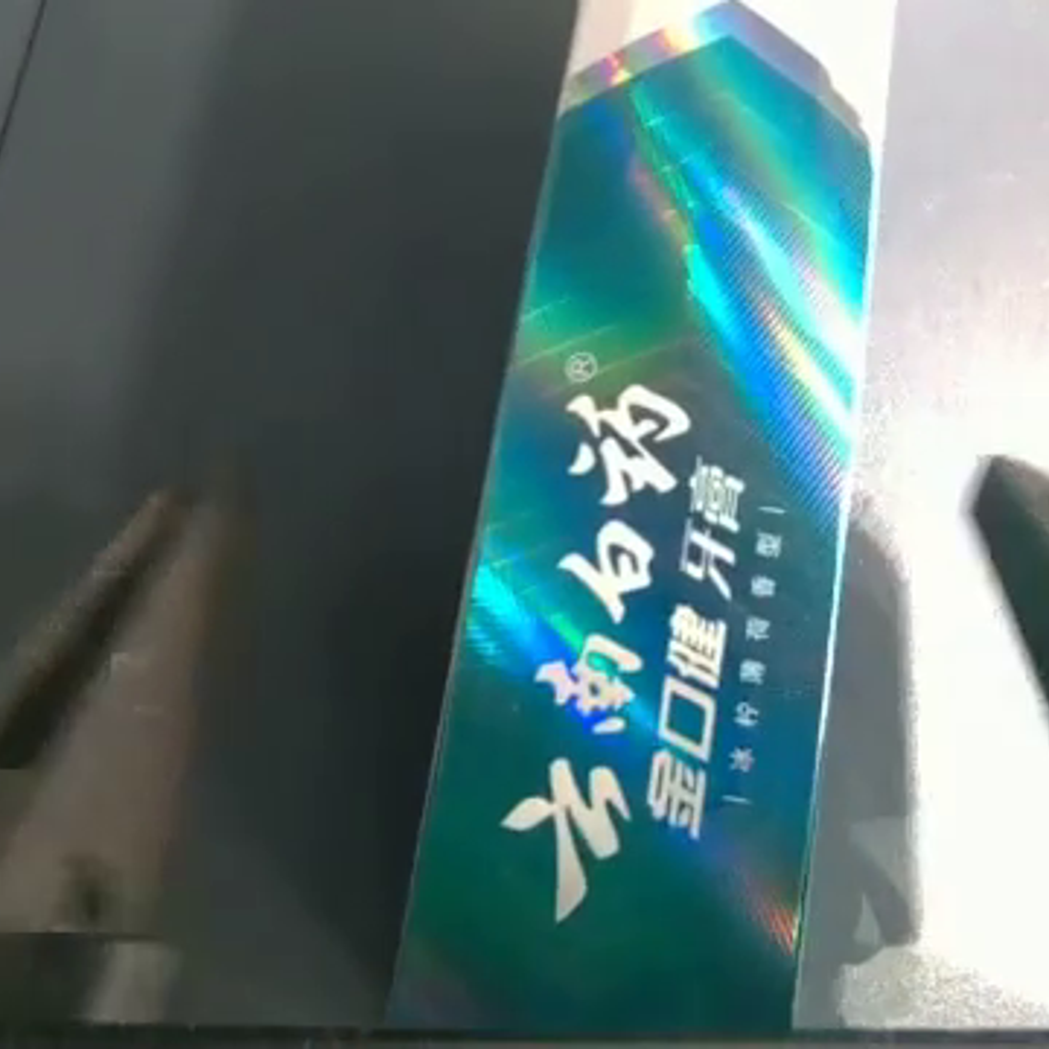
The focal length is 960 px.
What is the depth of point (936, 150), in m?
0.16
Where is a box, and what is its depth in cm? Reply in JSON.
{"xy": [668, 584], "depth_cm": 9.7}
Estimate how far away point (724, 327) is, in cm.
10.2
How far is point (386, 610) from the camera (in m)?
0.15
